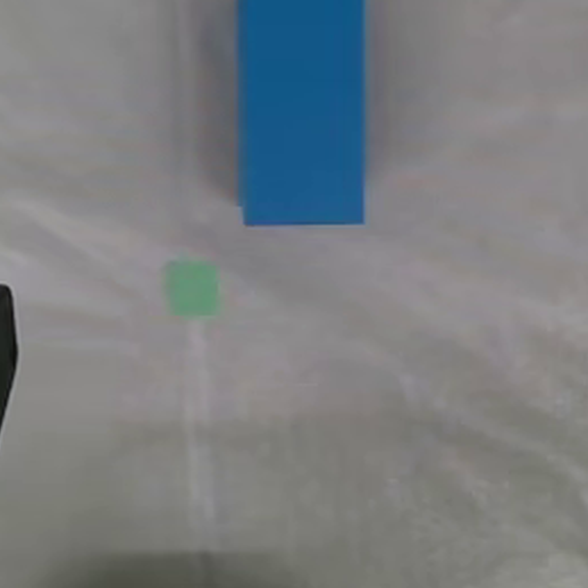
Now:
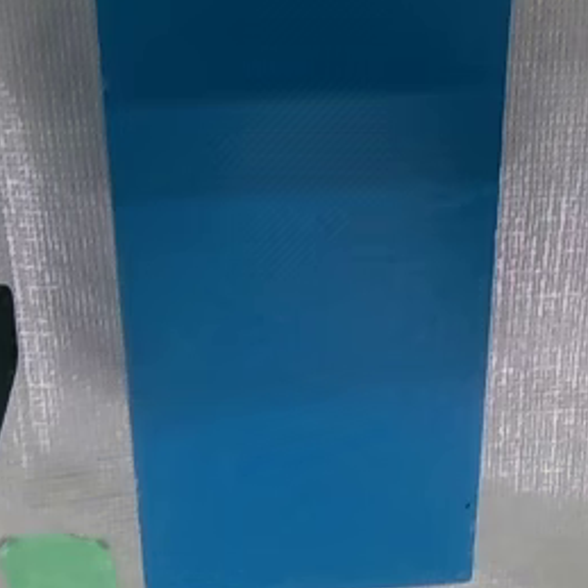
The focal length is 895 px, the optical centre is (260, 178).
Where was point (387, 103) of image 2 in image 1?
[327, 36]
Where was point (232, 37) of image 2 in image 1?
[280, 14]
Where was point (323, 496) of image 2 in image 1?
[309, 179]
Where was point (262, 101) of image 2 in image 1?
[289, 34]
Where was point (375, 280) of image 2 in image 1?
[325, 95]
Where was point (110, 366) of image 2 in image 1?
[221, 178]
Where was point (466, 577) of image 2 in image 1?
[362, 220]
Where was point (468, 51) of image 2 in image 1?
[352, 20]
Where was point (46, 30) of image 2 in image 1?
[207, 34]
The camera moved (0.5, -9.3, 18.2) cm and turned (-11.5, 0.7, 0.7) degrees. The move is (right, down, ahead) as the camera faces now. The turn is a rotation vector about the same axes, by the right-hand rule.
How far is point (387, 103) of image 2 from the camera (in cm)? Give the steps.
Same point in image 1: (327, 36)
Lens distortion: small
Without the rotation = (327, 36) rotated by (11.5, -0.7, -0.7) degrees = (316, -157)
Shift in y = -157 − 103 = -260 px
Pixels from centre = -157 − 178 = -335 px
Depth = (focal length × move down − pixels from centre × move ahead) ÷ shift = (895 × (-9.3) − (-335) × 18.2) ÷ (-260) = (-8323.5 − (-6097)) ÷ (-260) = -2226.5 ÷ (-260) = 8.6 cm
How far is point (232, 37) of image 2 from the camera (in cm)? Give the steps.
Same point in image 1: (280, 14)
Lens distortion: small
Without the rotation = (280, 14) rotated by (11.5, -0.7, -0.7) degrees = (267, -182)
Shift in y = -182 − 37 = -219 px
Pixels from centre = -182 − 178 = -360 px
Depth = (focal length × move down − pixels from centre × move ahead) ÷ shift = (895 × (-9.3) − (-360) × 18.2) ÷ (-219) = (-8323.5 − (-6552)) ÷ (-219) = -1771.5 ÷ (-219) = 8.1 cm
